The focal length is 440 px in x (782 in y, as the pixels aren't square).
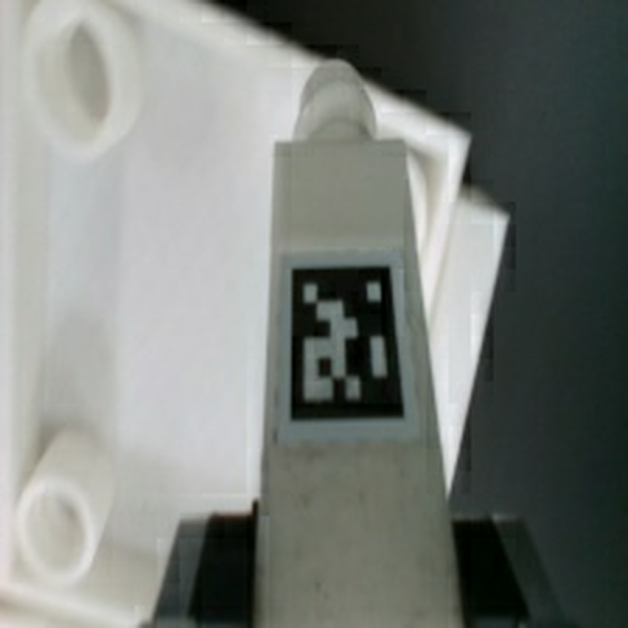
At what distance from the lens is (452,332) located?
0.627 ft

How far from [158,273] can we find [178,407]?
4.0 centimetres

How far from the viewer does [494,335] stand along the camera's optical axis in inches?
8.62

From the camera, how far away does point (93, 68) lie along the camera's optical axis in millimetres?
178

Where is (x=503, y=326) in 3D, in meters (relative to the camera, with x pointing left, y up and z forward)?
(-0.091, -0.005, 0.218)

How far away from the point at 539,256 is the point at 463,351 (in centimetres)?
5.1

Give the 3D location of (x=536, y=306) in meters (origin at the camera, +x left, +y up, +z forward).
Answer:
(-0.106, 0.001, 0.217)

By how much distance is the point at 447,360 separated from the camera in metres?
0.19

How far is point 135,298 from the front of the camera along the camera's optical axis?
0.653 feet

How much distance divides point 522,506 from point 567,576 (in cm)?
4.1

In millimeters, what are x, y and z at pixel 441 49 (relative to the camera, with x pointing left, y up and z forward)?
(-52, 62, 187)

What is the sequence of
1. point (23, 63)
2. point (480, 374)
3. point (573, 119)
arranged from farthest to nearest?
point (480, 374)
point (573, 119)
point (23, 63)

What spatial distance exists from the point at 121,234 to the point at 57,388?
55 mm

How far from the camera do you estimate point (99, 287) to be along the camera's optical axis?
196mm

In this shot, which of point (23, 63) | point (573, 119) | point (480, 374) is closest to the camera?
point (23, 63)

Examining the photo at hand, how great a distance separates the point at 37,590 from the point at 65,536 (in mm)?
18

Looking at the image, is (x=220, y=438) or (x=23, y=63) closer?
(x=23, y=63)

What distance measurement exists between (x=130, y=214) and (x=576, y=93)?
7.73 inches

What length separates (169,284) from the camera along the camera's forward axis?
199mm

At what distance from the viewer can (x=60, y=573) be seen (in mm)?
205

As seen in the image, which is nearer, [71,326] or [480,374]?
[71,326]

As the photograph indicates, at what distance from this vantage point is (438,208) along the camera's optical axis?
18.8 centimetres

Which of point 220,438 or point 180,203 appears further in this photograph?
point 220,438
